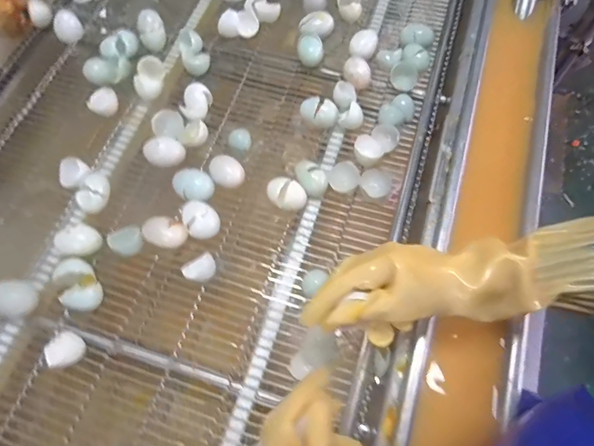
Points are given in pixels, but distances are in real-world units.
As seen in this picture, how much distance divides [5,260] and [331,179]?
2.412ft

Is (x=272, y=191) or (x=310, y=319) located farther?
(x=272, y=191)

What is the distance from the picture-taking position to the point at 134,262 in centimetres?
57.8

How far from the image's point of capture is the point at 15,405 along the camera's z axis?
527 millimetres

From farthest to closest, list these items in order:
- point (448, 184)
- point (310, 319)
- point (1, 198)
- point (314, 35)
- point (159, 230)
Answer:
1. point (1, 198)
2. point (314, 35)
3. point (159, 230)
4. point (448, 184)
5. point (310, 319)

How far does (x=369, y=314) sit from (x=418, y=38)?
515 mm

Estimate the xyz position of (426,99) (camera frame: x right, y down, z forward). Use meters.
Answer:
(0.218, -0.207, 0.631)

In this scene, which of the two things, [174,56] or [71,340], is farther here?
[174,56]

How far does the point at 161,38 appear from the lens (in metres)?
0.706

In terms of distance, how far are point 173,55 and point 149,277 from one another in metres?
0.399

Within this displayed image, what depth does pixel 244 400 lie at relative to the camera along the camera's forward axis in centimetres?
50.1

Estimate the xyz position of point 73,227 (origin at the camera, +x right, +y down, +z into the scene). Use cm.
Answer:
(-32.8, 0.7, 60.7)

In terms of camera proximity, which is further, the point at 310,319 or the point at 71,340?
the point at 71,340

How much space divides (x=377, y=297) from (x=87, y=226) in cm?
45.0

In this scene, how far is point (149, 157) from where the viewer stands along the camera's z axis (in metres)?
0.612

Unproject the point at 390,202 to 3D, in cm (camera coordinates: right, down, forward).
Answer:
(14.1, -3.1, 56.9)

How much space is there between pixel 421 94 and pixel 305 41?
219 mm

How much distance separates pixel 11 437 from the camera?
517 millimetres

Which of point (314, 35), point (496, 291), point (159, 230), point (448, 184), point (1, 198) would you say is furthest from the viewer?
point (1, 198)

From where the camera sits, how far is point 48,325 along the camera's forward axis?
569 mm

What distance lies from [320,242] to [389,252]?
0.226 m

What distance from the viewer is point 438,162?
544mm

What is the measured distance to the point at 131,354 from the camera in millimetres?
538
